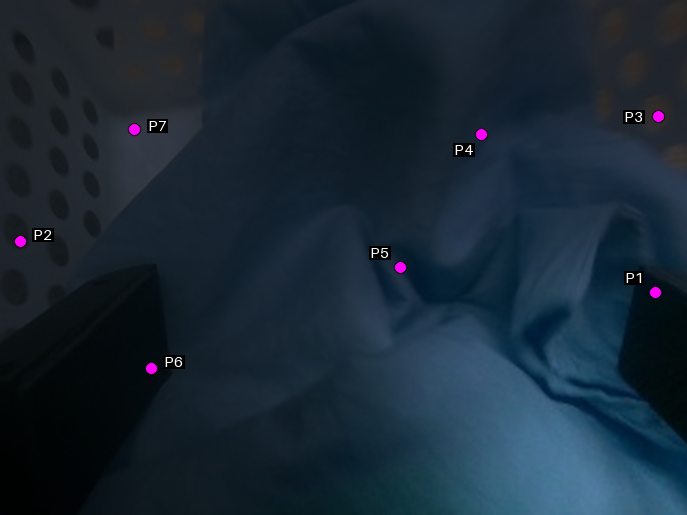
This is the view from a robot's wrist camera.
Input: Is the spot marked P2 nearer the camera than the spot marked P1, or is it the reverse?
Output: spot marked P1
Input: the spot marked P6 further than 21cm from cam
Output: no
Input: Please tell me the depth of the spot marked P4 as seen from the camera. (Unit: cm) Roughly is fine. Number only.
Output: 11
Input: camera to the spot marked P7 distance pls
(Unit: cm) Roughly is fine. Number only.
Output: 17
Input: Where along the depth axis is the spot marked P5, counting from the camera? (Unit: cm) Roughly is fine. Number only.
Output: 11
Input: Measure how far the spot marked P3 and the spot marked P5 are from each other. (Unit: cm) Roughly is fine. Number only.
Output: 7
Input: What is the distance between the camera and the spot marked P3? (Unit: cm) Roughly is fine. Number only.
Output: 11
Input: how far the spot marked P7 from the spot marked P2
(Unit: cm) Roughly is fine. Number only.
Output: 7
